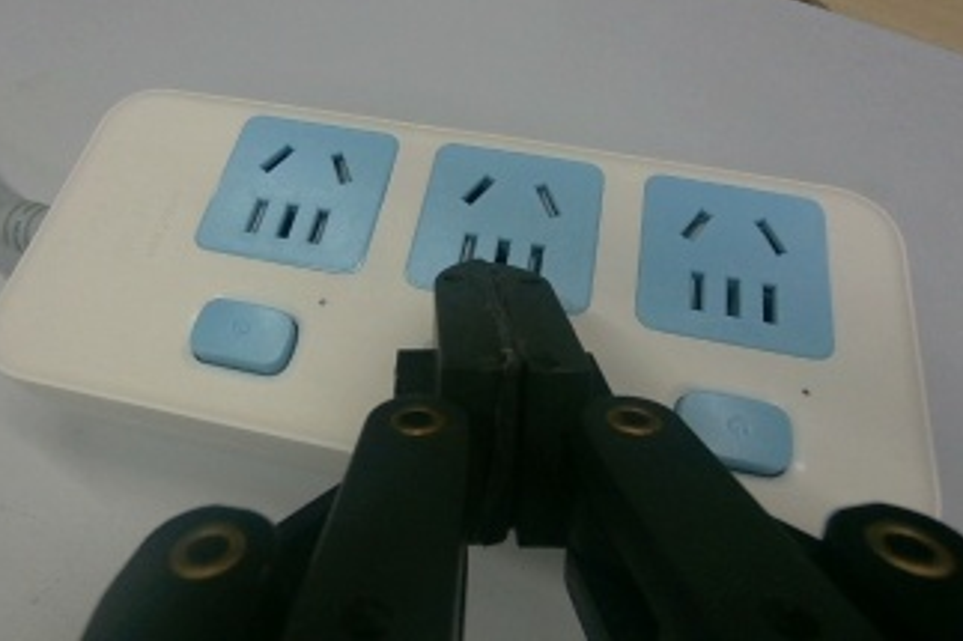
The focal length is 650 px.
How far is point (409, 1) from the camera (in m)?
0.20
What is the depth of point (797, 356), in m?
0.11
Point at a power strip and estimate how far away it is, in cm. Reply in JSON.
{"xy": [216, 299], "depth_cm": 11.7}
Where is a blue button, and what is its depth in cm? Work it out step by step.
Location: (242, 332)
Endpoints: (196, 327), (292, 346)
Apparent span = sqrt((292 - 196)^2 + (346 - 327)^2) = 98 px
Physical span: about 1.8 cm
Distance from the camera = focal length * physical span / apparent span = 650 * 1.8 / 98 = 11.9 cm
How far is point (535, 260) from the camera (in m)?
0.12
